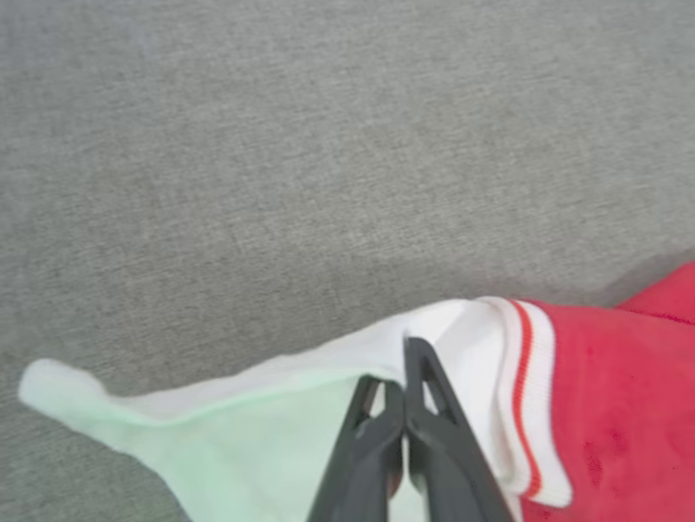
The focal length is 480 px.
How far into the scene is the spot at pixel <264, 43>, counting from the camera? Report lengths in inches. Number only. 7.7
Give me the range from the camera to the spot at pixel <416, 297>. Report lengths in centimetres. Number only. 18.4
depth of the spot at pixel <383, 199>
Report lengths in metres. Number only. 0.190
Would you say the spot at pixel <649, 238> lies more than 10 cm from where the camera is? Yes
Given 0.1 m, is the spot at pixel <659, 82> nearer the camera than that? No
